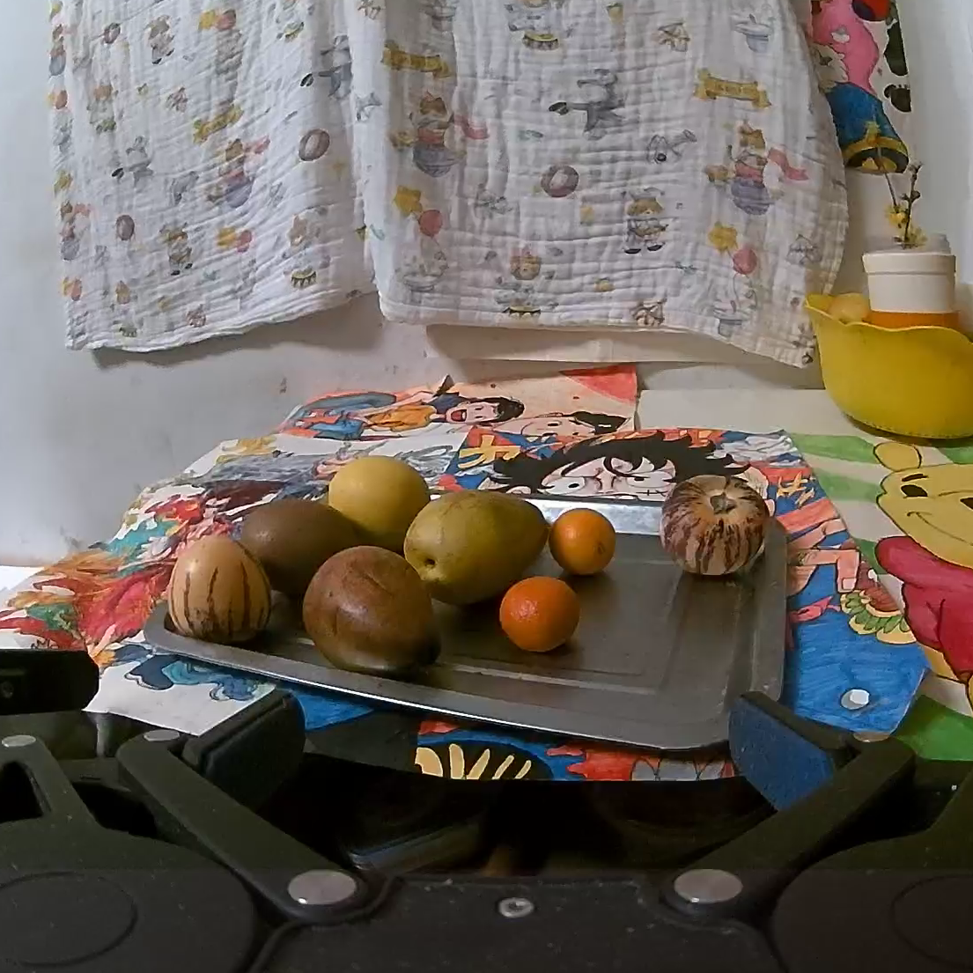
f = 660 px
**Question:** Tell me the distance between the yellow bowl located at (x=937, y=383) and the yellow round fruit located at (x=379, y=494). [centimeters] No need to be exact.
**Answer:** about 41 cm

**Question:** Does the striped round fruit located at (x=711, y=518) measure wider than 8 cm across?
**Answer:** nope

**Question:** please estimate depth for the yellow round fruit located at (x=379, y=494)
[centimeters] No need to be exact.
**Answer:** about 36 cm

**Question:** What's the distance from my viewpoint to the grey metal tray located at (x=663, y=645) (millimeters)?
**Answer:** about 275 mm

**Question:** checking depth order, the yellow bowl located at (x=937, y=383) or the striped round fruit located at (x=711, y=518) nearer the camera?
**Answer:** the striped round fruit

